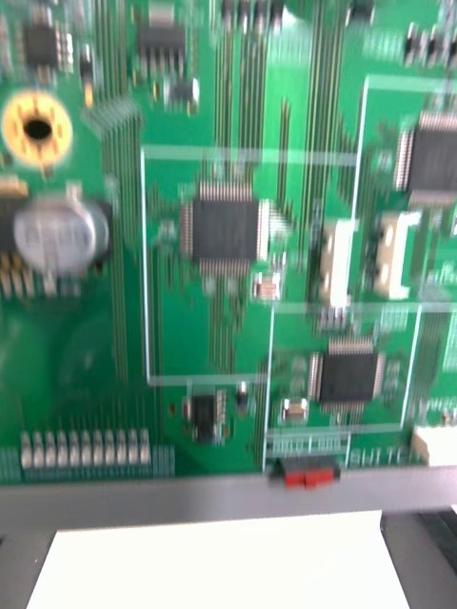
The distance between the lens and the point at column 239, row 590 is 26 centimeters.
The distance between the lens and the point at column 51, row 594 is 24 centimeters.
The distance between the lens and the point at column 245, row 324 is 6 centimeters.
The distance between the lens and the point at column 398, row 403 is 7 centimeters.
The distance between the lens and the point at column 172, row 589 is 25 centimeters.
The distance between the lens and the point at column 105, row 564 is 24 centimeters.
